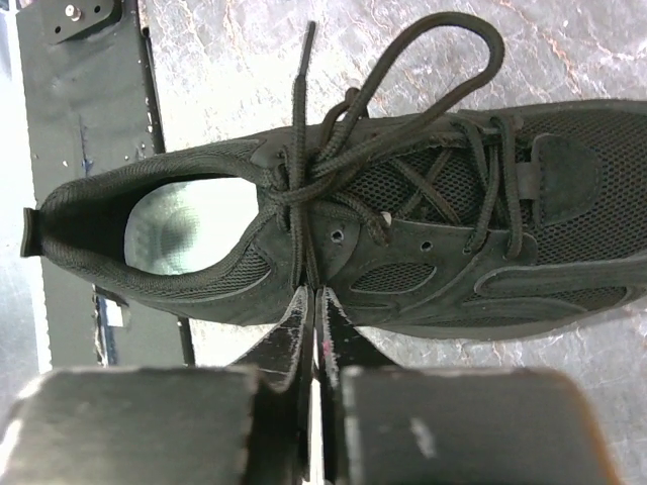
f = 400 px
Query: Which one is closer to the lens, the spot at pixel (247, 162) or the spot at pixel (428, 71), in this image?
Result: the spot at pixel (247, 162)
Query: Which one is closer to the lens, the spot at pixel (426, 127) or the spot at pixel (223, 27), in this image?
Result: the spot at pixel (426, 127)
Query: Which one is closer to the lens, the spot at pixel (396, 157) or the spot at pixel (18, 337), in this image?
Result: the spot at pixel (396, 157)
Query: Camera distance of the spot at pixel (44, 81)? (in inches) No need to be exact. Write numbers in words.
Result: twelve inches
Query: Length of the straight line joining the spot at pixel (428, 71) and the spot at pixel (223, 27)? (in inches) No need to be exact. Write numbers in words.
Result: six inches
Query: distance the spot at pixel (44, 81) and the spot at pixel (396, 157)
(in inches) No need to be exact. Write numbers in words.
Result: thirteen inches
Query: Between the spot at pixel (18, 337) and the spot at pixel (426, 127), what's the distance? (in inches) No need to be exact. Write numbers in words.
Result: thirteen inches
